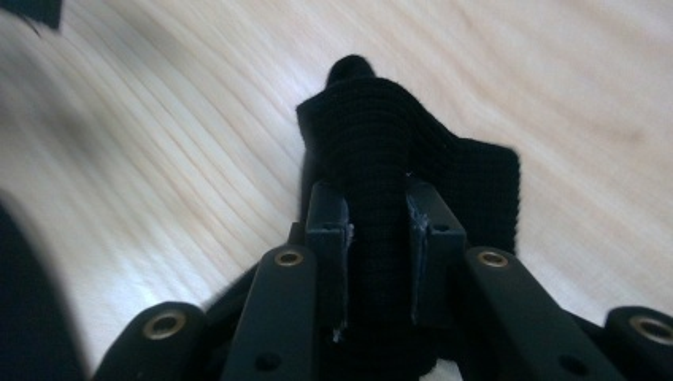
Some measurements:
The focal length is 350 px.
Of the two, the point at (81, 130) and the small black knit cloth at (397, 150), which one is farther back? point at (81, 130)
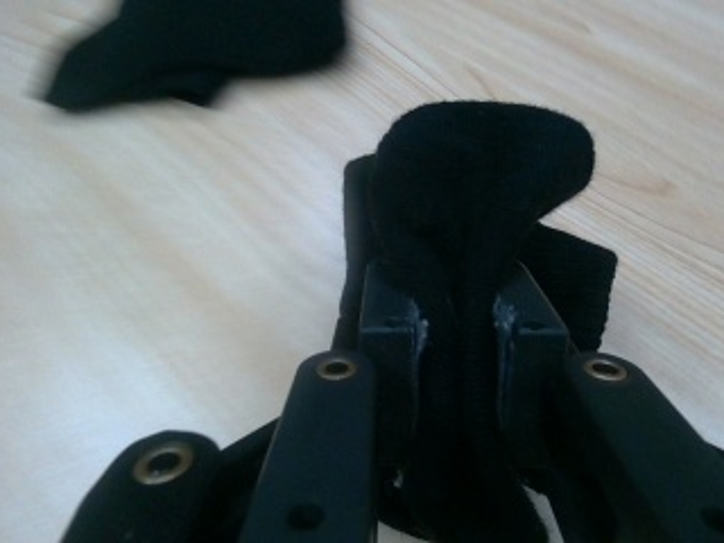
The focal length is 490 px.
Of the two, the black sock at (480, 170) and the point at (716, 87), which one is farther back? point at (716, 87)
